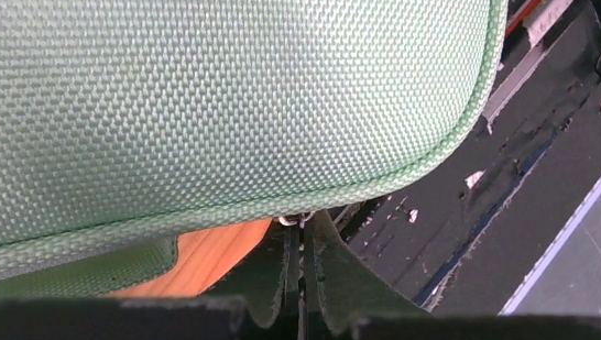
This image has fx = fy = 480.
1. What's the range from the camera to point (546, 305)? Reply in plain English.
From the viewpoint of this photo, point (546, 305) is 30.5 cm away.
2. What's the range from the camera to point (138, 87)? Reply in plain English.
From the viewpoint of this photo, point (138, 87) is 9.1 cm away.
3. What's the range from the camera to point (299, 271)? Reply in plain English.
From the viewpoint of this photo, point (299, 271) is 9.3 cm away.
